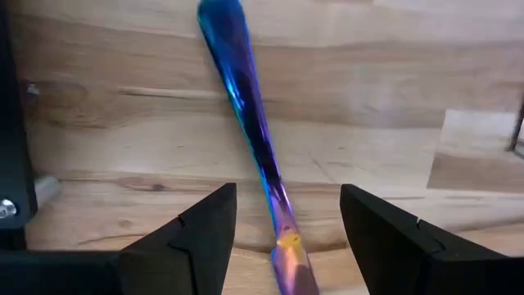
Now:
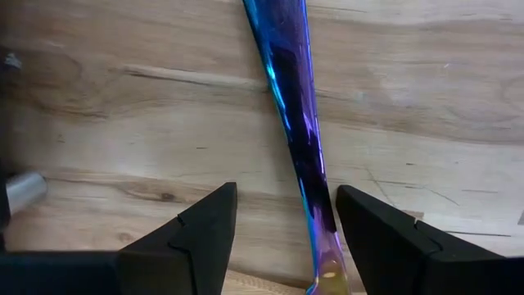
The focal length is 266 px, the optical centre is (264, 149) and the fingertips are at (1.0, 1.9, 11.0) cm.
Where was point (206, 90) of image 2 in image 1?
[182, 102]
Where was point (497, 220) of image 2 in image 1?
[410, 186]
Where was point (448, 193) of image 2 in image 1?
[372, 169]
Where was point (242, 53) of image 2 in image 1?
[206, 73]
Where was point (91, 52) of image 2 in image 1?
[93, 79]
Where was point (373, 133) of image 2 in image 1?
[310, 127]
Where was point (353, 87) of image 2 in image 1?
[291, 93]
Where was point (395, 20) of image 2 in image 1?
[318, 43]
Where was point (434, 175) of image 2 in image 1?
[360, 155]
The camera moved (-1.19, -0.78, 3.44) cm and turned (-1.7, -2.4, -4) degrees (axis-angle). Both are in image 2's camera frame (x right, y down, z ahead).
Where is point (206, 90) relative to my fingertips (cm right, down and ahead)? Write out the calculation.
Same point in image 1: (182, 102)
Lens distortion: small
With the camera's turn undone = (182, 102) rotated by (1.7, 2.4, 4) degrees = (197, 89)
Parallax in x = 197 − 206 = -9 px, too small to triangulate
Estimated depth ≈ 10.0 cm
Right of the camera = (x − centre x) × depth / focal length = (206 − 264) × 10.0 / 266 = -2.2 cm
Down from the camera = (y − centre y) × depth / focal length = (90 − 149) × 10.0 / 266 = -2.2 cm
From the fingertips = (right, down, depth) − fingertips = (-2.2, -2.2, 10.0) − (1.0, 1.9, 11.0) = (-3.2, -4.1, -1.0) cm
Between the fingers? no
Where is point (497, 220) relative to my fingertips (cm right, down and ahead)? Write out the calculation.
Same point in image 1: (410, 186)
Lens distortion: small
With the camera's turn undone = (410, 186) rotated by (1.7, 2.4, 4) degrees = (421, 189)
Parallax in x = 421 − 497 = -76 px
Pixels from centre = 421 − 264 = 157 px
Depth = (focal length × move right − pixels from centre × move ahead) / parallax = (266 × (-1.19) − 157 × 3.44) / (-76) = (-316.54 − 540.08) / (-76) = -856.62 / (-76) = 11.3 cm
Right of the camera = (x − centre x) × depth / focal length = (497 − 264) × 11.3 / 266 = 9.9 cm
Down from the camera = (y − centre y) × depth / focal length = (220 − 149) × 11.3 / 266 = 3.0 cm
From the fingertips = (right, down, depth) − fingertips = (9.9, 3.0, 11.3) − (1.0, 1.9, 11.0) = (8.9, 1.1, 0.3) cm
Between the fingers? no
